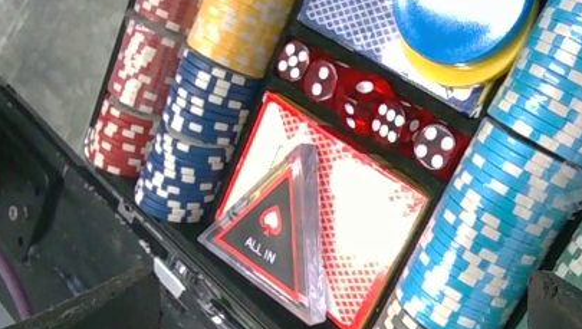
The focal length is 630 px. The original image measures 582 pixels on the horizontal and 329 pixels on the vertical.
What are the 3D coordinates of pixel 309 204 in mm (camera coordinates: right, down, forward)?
(8, 16, 250)

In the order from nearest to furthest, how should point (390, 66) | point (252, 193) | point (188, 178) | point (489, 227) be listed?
1. point (489, 227)
2. point (390, 66)
3. point (252, 193)
4. point (188, 178)

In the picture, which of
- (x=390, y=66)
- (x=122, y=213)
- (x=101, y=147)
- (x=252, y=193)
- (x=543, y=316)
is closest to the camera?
(x=543, y=316)

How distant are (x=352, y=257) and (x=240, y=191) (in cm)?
6.5

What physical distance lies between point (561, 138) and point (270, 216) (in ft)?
0.40

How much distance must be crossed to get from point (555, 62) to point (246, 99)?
14.1 cm

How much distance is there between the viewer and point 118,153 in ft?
1.03

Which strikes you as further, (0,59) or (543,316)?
(0,59)

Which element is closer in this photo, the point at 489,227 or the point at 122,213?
the point at 489,227

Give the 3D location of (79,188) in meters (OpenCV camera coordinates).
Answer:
(-0.132, 0.016, 0.413)

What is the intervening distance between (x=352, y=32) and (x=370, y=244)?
0.273 ft

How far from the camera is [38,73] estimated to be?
1.491 ft

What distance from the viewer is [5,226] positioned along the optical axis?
1.486 ft

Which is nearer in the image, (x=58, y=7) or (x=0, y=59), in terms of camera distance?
(x=58, y=7)

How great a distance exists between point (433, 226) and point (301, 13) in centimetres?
11.0

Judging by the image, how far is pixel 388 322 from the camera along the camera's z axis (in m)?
0.21

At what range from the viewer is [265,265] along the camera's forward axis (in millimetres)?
257

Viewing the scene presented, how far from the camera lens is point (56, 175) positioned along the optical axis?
426 mm

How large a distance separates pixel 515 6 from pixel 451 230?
0.07 metres

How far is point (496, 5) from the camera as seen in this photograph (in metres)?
0.20

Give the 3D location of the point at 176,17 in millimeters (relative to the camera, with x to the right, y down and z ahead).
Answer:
(-51, -66, 294)

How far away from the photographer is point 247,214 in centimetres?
26.4

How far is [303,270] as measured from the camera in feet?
0.81
